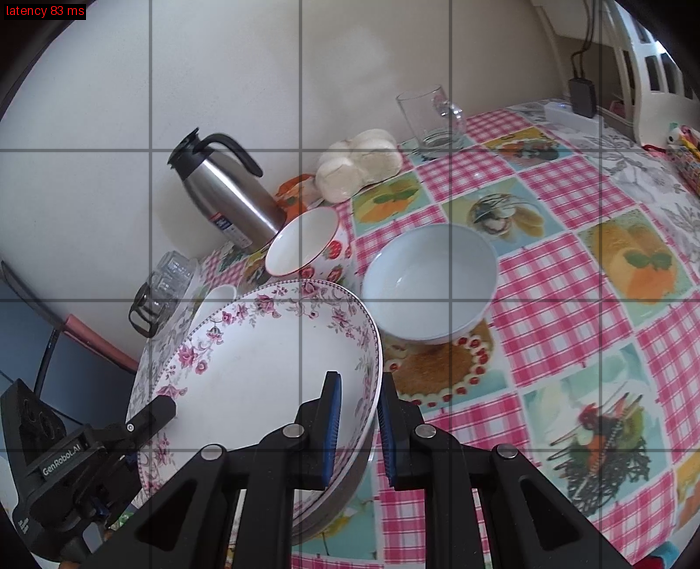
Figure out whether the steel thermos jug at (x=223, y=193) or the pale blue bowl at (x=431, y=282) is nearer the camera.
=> The pale blue bowl.
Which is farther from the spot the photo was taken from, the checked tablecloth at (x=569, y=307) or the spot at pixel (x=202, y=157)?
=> The spot at pixel (x=202, y=157).
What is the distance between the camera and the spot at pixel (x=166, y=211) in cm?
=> 58.3 centimetres.
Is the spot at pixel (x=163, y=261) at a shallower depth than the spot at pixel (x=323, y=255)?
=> No.
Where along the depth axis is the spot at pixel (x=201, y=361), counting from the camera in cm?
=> 19.8 centimetres.
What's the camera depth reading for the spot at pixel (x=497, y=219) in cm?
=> 26.2 centimetres.
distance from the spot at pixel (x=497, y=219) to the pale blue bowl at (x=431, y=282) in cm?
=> 12.4 centimetres.
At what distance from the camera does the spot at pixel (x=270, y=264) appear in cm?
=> 33.4 centimetres.
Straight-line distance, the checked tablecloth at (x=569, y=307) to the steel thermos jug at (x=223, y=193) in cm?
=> 53.4 centimetres.
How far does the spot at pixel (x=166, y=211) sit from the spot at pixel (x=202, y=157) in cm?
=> 32.8 centimetres.
